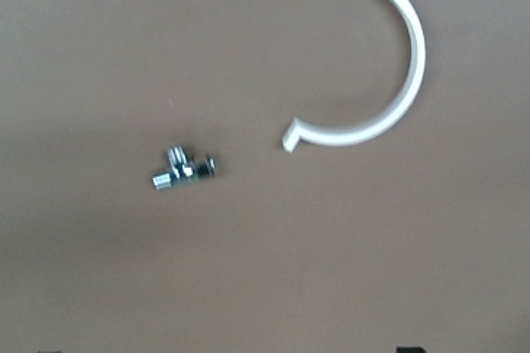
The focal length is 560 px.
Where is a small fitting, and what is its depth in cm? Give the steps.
Pixel: (184, 169)
Opposite edges: (177, 146), (186, 182)
Apparent span = √((186 - 177)² + (182 - 146)²) = 37 px
True span ≈ 3.6 cm
Distance from the camera = focal length · true span / apparent span = 560 · 3.6 / 37 = 54.5 cm
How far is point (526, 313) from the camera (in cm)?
59.9
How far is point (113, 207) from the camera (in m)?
0.566
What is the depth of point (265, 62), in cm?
53.2
